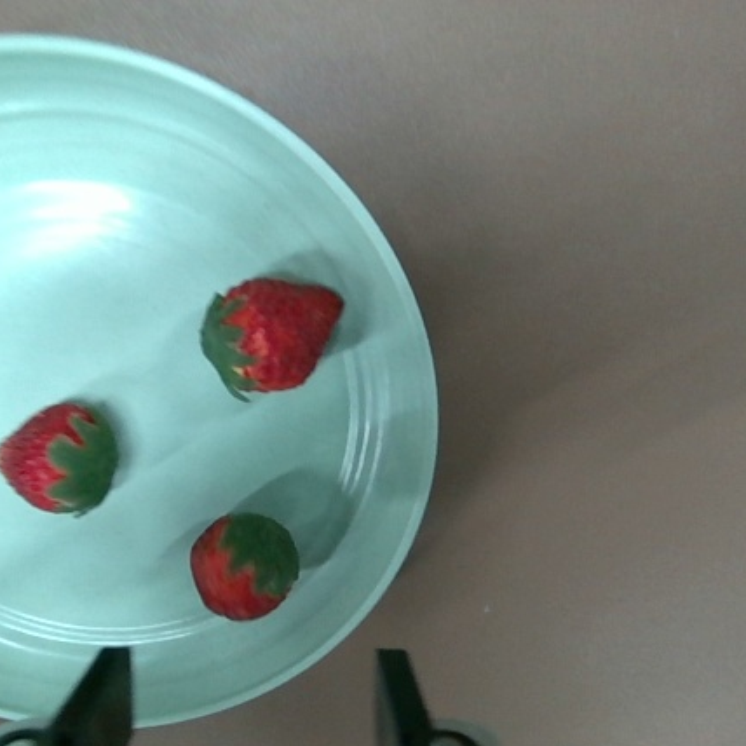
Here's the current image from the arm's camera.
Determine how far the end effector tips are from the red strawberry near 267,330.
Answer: approximately 85 millimetres
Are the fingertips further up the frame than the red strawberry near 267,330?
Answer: no
